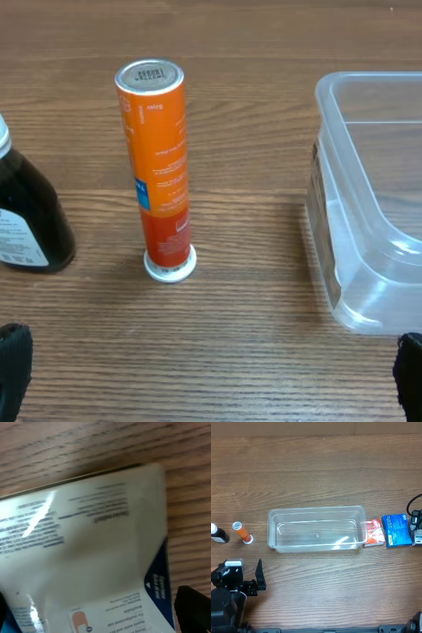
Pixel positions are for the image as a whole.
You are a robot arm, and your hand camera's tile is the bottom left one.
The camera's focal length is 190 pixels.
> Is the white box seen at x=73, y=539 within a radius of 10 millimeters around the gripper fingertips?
no
